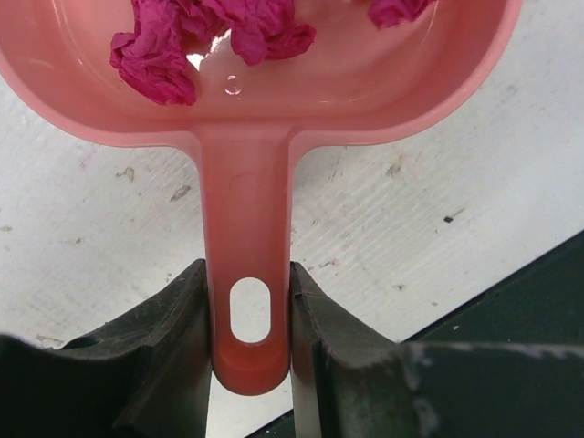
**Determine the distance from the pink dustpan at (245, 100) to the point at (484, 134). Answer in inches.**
4.4 inches.

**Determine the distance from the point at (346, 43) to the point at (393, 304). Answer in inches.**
5.8 inches.

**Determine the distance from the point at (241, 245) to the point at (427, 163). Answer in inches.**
4.2 inches.

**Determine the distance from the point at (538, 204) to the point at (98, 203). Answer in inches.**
8.2 inches.

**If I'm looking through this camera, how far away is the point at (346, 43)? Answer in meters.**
0.126 meters.

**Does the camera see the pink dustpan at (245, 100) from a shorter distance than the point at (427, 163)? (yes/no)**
Yes.

